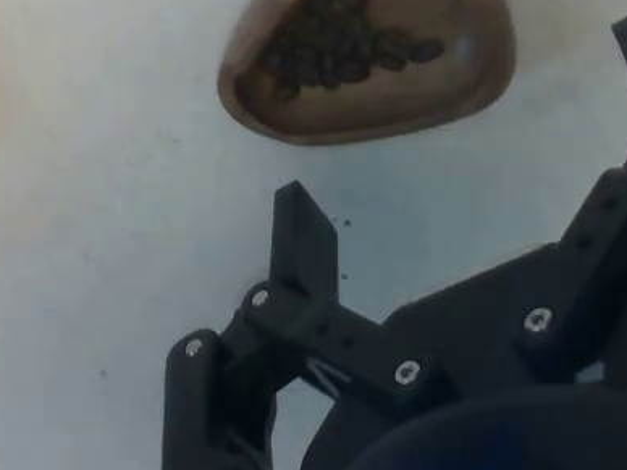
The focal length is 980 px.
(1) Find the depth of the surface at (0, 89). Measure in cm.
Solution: Roughly 35.3 cm from the viewpoint.
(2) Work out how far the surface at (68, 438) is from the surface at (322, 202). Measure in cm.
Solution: The distance is about 20.2 cm.
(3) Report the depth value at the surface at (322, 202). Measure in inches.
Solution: The surface at (322, 202) sits about 14.6 in away.
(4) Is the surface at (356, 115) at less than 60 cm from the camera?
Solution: Yes.
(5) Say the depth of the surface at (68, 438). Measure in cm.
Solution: Estimated at 48.4 cm.
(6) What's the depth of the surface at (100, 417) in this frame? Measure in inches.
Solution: That's 18.5 in.
